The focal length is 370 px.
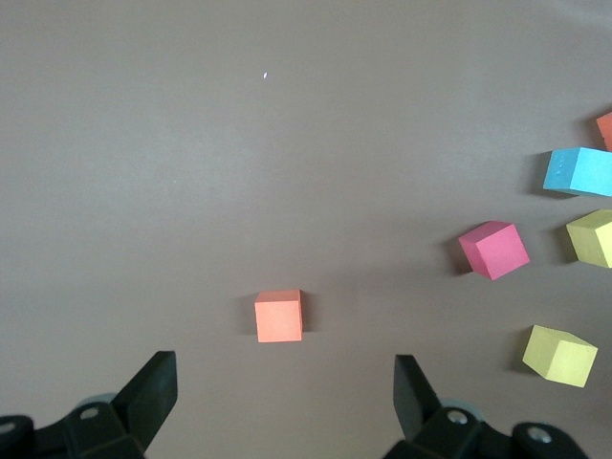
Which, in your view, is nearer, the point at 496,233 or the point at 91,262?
the point at 496,233

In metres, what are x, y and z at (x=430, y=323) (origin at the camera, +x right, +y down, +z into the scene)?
(0.194, 0.144, 0.590)

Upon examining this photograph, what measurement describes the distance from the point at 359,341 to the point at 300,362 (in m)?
0.100

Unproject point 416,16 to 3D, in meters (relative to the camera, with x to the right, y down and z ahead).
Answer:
(0.157, -0.316, 0.536)

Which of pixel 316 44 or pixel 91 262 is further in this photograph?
pixel 91 262

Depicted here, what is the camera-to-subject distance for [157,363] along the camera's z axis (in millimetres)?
137

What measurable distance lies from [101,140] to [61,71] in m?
0.113

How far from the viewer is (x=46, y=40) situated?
1.762 ft

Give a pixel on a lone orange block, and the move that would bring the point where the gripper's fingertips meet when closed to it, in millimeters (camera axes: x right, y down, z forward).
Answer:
(278, 316), offset (-33, 56, 362)

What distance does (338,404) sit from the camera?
60.5 centimetres

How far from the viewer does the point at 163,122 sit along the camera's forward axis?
0.551 metres

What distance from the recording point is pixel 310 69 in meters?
0.543

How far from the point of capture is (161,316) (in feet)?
1.924

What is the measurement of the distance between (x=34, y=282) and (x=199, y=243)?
27.0 cm

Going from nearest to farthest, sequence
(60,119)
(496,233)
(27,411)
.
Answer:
(496,233) → (60,119) → (27,411)

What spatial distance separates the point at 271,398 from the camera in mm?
603

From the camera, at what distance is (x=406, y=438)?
120 millimetres

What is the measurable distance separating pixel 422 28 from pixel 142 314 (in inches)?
23.98
